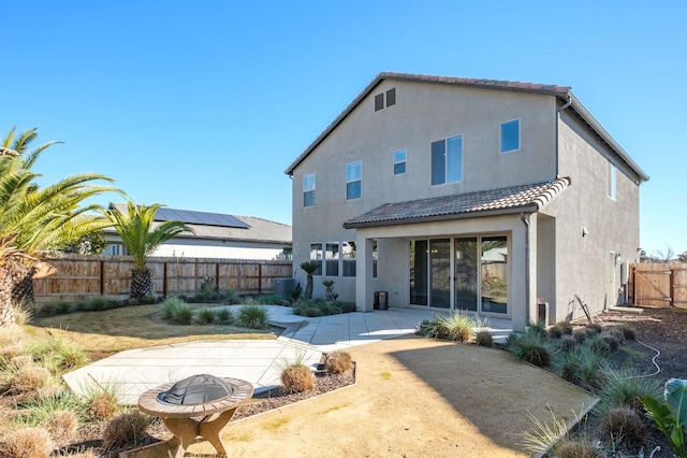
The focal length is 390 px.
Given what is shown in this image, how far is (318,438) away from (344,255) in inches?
515

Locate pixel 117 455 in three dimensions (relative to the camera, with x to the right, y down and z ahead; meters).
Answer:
(-2.24, 2.24, 3.84)

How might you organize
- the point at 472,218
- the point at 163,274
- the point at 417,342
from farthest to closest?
1. the point at 163,274
2. the point at 472,218
3. the point at 417,342

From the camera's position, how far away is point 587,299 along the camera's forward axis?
13344 mm

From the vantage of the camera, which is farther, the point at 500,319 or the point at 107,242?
the point at 107,242

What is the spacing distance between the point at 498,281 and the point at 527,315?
8.18ft

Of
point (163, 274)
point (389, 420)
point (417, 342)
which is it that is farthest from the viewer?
point (163, 274)

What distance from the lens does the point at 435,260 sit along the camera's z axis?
14.0m

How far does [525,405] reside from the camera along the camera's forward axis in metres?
5.29

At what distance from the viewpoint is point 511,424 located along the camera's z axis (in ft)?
15.5

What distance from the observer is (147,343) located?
358 inches

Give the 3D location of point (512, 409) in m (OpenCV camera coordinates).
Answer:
(2.27, 2.41, 5.19)

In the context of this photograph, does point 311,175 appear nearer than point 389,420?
No

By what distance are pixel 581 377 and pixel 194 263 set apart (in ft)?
57.3

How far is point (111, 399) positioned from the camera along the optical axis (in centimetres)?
486

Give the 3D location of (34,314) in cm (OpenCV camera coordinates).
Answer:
(-1014, 280, 1272)

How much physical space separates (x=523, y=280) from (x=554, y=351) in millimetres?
2334

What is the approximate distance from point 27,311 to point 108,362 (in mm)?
6855

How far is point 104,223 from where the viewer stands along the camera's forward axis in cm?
1459

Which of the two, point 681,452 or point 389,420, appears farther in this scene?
point 389,420

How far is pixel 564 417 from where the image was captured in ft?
15.9

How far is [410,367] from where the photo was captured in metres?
7.21

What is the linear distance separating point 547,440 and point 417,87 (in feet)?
44.1
